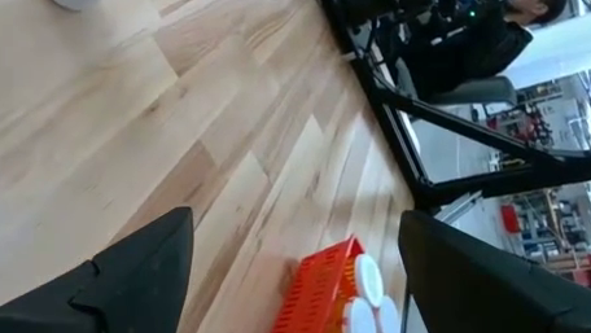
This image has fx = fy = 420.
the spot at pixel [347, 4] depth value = 62.7 cm
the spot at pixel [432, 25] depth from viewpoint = 206.7 cm
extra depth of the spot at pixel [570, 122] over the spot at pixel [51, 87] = 379.2 cm
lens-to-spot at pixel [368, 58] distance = 67.0 cm
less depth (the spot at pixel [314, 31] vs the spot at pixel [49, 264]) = the spot at pixel [49, 264]
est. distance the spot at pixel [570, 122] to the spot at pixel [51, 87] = 464.7 cm
